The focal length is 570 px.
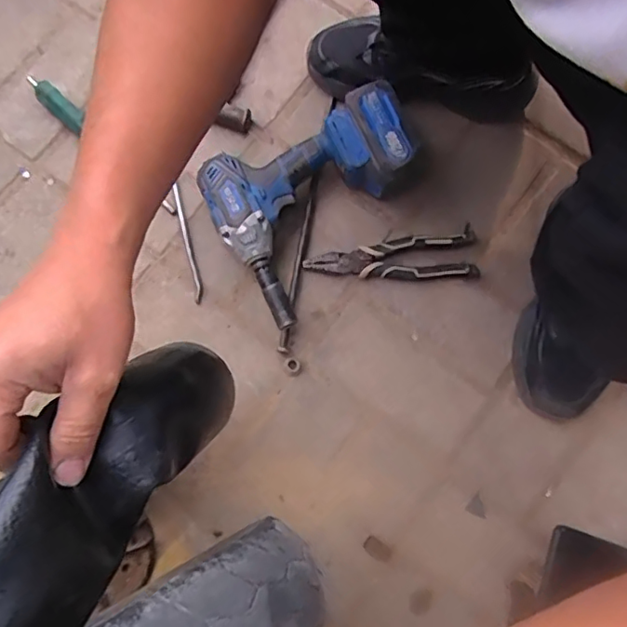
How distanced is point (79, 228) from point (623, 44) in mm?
264

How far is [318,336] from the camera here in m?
0.649

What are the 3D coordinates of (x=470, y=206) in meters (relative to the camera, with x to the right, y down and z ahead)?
(0.187, -0.127, 0.676)

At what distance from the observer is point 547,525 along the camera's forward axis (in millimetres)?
604

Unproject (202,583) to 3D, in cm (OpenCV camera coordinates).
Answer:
(-5.6, 13.7, 28.9)

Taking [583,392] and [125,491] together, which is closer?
[125,491]

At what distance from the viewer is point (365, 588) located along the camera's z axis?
591 millimetres

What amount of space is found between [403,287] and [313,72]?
28.6cm

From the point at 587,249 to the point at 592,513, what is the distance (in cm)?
40.7

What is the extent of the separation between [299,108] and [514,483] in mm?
503

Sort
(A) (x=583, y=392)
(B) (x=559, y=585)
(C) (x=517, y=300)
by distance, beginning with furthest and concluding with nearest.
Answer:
1. (C) (x=517, y=300)
2. (A) (x=583, y=392)
3. (B) (x=559, y=585)

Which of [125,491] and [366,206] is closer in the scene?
[125,491]

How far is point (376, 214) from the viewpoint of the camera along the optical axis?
2.191 feet

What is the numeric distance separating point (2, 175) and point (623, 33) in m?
0.666

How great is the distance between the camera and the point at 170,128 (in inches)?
12.71

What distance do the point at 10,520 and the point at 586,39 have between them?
1.110 feet

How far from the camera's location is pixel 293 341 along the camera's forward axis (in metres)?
0.644

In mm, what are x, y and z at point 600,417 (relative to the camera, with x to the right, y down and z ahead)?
(316, 114, 626)

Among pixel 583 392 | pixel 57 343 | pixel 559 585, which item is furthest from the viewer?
pixel 583 392

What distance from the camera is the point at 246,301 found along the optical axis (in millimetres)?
656

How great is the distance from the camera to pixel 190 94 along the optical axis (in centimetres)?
33.2

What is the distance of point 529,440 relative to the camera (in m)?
0.621
